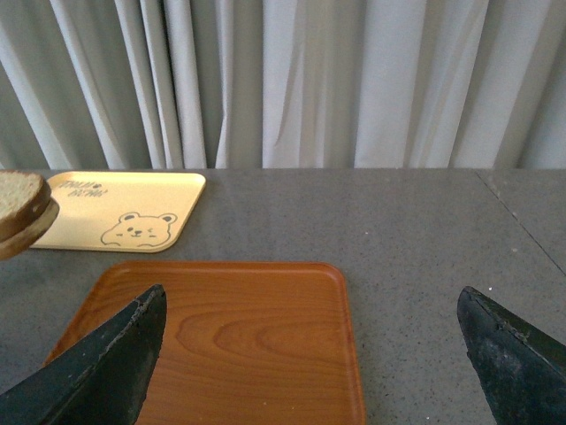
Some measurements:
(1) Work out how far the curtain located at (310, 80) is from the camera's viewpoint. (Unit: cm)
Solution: Around 60.1 centimeters
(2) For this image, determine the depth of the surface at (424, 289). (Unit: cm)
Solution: Around 43.1 centimeters
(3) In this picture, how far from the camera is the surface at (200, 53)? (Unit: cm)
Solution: Around 60.6 centimeters
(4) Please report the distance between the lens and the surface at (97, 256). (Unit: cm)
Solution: Around 49.9 centimeters
